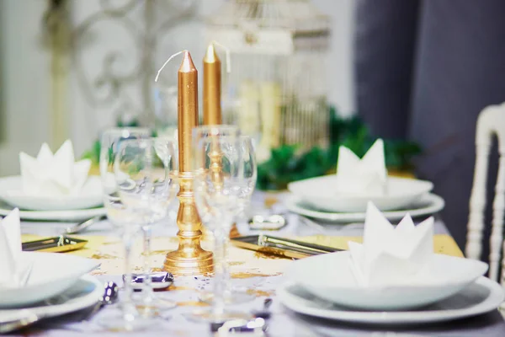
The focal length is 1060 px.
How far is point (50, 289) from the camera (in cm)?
116.5
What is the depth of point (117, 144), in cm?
122.2
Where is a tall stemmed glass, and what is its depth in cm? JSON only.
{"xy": [120, 222], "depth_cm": 119.6}
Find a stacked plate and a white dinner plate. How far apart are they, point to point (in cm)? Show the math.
Stacked plate: pixel (388, 301), depth: about 114.8 cm
White dinner plate: pixel (431, 313), depth: about 113.9 cm
Difference across the image: about 4.7 cm
Depth difference = 114.8 - 113.9 = 0.9 cm
Total distance = sqrt(difference across the image^2 + depth difference^2) = sqrt(4.7^2 + 0.9^2) = 4.8 cm
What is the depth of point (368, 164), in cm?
180.2
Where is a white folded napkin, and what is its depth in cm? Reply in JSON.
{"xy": [392, 251], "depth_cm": 127.6}
